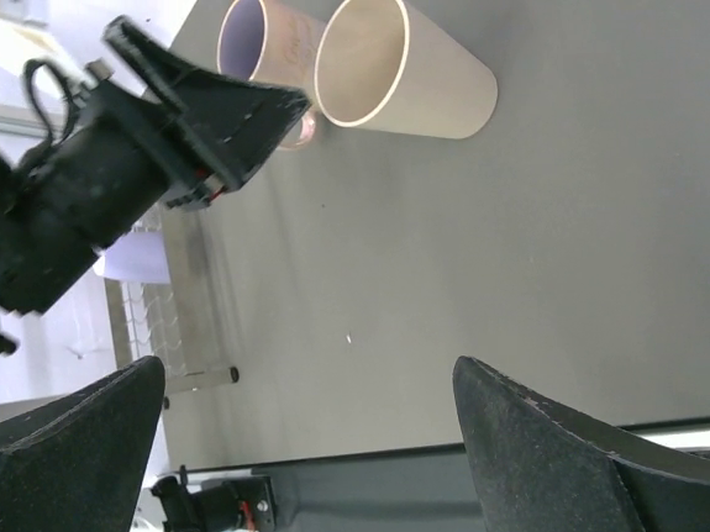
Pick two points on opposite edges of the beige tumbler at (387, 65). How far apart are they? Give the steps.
True size ≈ 13.8 cm
Opposite edges: (317, 57), (494, 77)
Apparent size = sqrt((494 - 317)^2 + (77 - 57)^2) = 178 px
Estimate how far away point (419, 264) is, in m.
0.445
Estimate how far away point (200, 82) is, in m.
0.267
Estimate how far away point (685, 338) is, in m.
0.293
